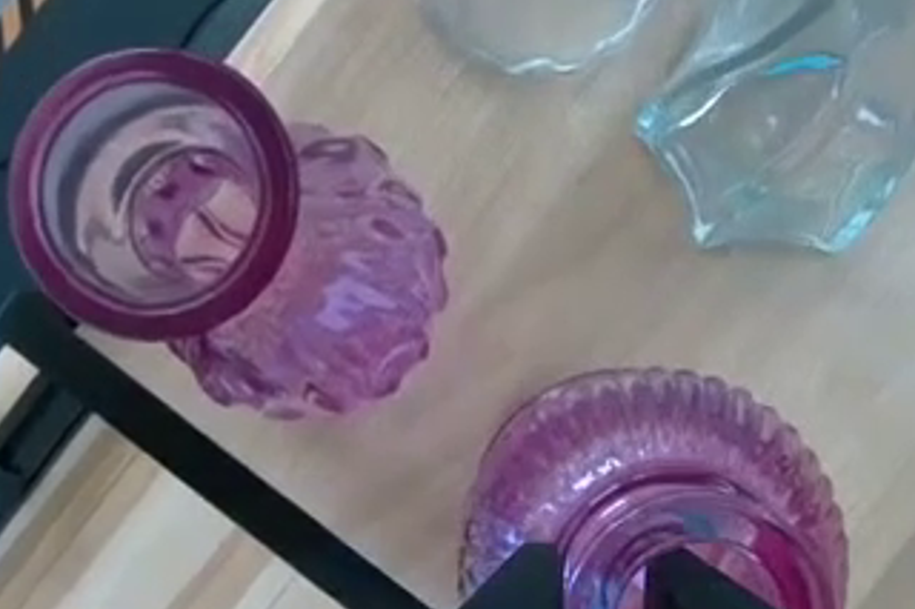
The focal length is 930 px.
To find the ribbed pink vase located at (659,538) in the image after spotting the knobbly pink vase located at (244,235), should I look right or left?
Options: right | left
Answer: right
When swapping the knobbly pink vase located at (244,235) and the ribbed pink vase located at (659,538), which object travels toward the left of the frame: the ribbed pink vase located at (659,538) or the knobbly pink vase located at (244,235)?
Options: the ribbed pink vase | the knobbly pink vase
Answer: the ribbed pink vase
After turning the picture upside down, would the ribbed pink vase located at (659,538) end up nearer the top edge than the knobbly pink vase located at (244,235)?
Options: no | yes
Answer: yes
